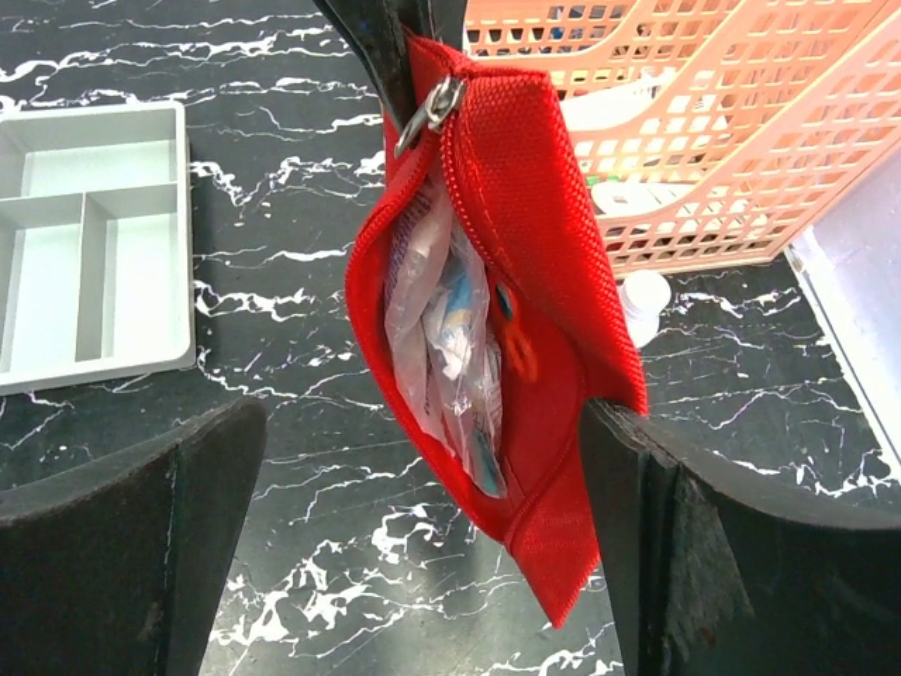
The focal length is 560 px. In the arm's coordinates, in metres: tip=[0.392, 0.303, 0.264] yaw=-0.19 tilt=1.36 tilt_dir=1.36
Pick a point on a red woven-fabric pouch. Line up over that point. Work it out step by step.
Red woven-fabric pouch: pixel (514, 182)
Going straight down, the gripper lands at: (414, 439)
Error right in the image ≈ 0.013 m
Error up in the image ≈ 0.021 m
Image right, in the arm's axes = (cos(yaw), sin(yaw)) = (cos(-0.19), sin(-0.19)) = (0.982, -0.189)
Image up, in the arm's axes = (-sin(yaw), cos(yaw)) = (0.189, 0.982)
Move = error right × image right + error up × image up = 0.013 × (0.982, -0.189) + 0.021 × (0.189, 0.982) = (0.017, 0.018) m
Target = tip + move = (0.392, 0.303) + (0.017, 0.018) = (0.409, 0.321) m
Distance to move = √(0.017² + 0.018²) = 0.025 m
Already lined up (within 0.02 m)? 0.025 ≥ 0.02, so no
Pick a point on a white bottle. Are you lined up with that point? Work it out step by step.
White bottle: pixel (645, 295)
Going straight down, the gripper lands at: (414, 439)
Error right in the image ≈ 0.146 m
Error up in the image ≈ 0.130 m
Image right, in the arm's axes = (cos(yaw), sin(yaw)) = (cos(-0.19), sin(-0.19)) = (0.982, -0.189)
Image up, in the arm's axes = (-sin(yaw), cos(yaw)) = (0.189, 0.982)
Move = error right × image right + error up × image up = 0.146 × (0.982, -0.189) + 0.130 × (0.189, 0.982) = (0.168, 0.100) m
Target = tip + move = (0.392, 0.303) + (0.168, 0.100) = (0.560, 0.403) m
Distance to move = √(0.168² + 0.100²) = 0.196 m
Lined up (within 0.02 m)? 0.196 ≥ 0.02, so no
